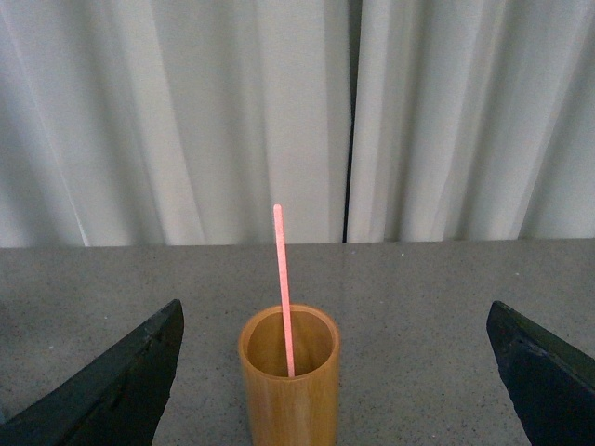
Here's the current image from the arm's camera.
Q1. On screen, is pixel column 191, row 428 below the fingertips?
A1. Yes.

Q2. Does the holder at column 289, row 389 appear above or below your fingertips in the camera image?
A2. Below.

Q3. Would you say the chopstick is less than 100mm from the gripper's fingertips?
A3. no

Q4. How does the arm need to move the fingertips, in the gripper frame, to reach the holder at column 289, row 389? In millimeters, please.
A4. 14mm to the left, 160mm down and 93mm forward.

